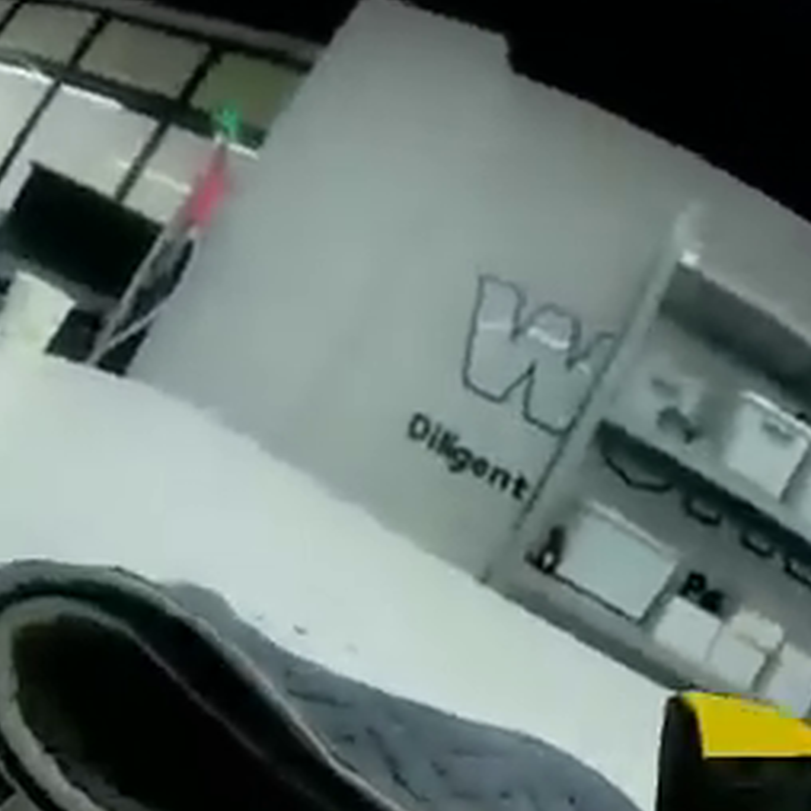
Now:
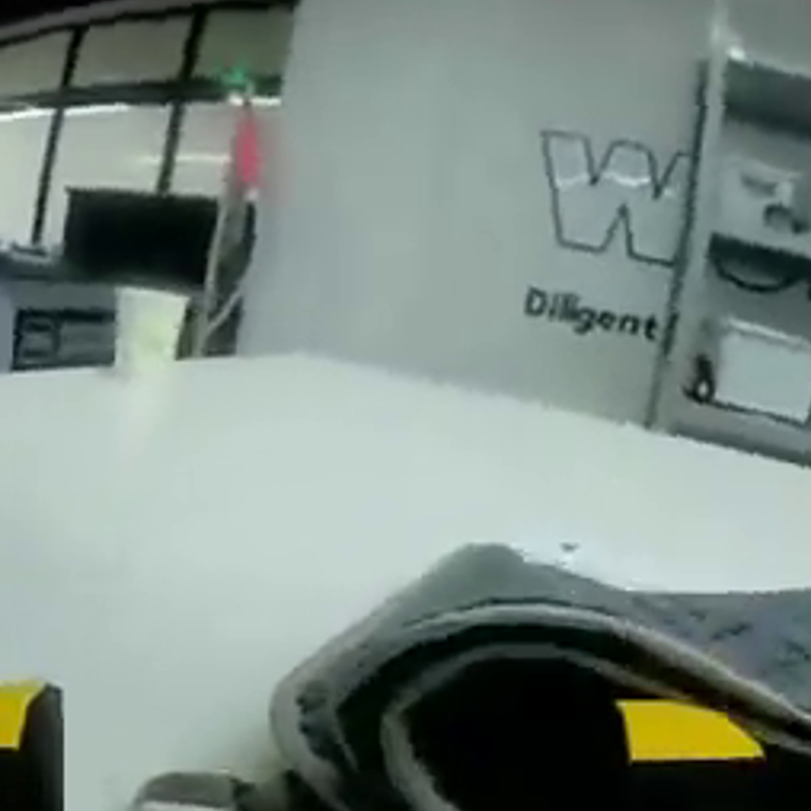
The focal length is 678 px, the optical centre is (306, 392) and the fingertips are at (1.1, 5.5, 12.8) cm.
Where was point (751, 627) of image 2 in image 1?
[340, 704]
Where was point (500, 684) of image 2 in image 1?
[77, 646]
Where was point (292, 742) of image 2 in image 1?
out of view
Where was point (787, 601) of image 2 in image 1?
[401, 707]
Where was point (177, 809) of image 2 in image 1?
out of view
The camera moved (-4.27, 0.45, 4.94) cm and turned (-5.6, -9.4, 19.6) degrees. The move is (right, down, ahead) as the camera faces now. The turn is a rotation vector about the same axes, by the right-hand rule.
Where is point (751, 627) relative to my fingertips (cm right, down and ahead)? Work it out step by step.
Match in image 1: (340, 704)
Lens distortion: too large to triangulate
Estimated depth ~ 14.0 cm
Right of the camera ~ 11.5 cm
Down from the camera ~ 6.1 cm
Offset = (right, down, depth) - fingertips = (11.5, 6.1, 14.0) - (1.1, 5.5, 12.8) = (10.4, 0.6, 1.2) cm
Between the fingers? no
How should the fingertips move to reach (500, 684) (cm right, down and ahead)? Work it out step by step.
Match in image 1: (77, 646)
Lens distortion: too large to triangulate
Estimated depth ~ 12.0 cm
Right of the camera ~ 3.8 cm
Down from the camera ~ 5.7 cm
Offset = (right, down, depth) - fingertips = (3.8, 5.7, 12.0) - (1.1, 5.5, 12.8) = (2.7, 0.2, -0.8) cm
Between the fingers? maybe
